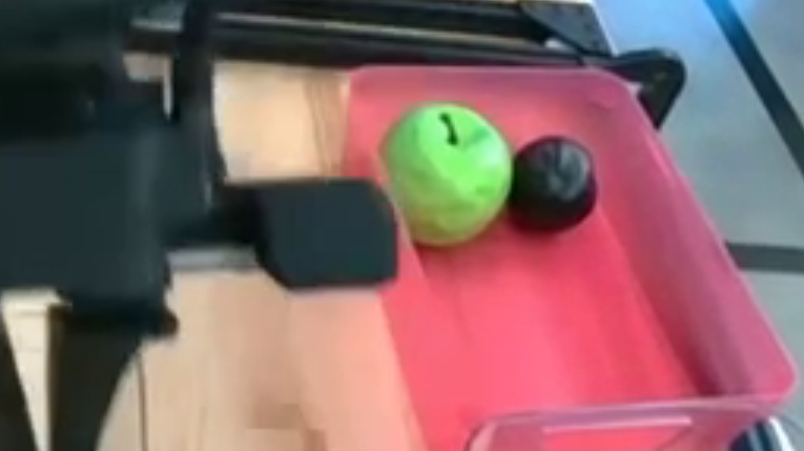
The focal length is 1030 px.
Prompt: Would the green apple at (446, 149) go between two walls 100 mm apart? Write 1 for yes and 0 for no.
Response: 1

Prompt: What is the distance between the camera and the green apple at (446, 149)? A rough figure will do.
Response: approximately 573 mm

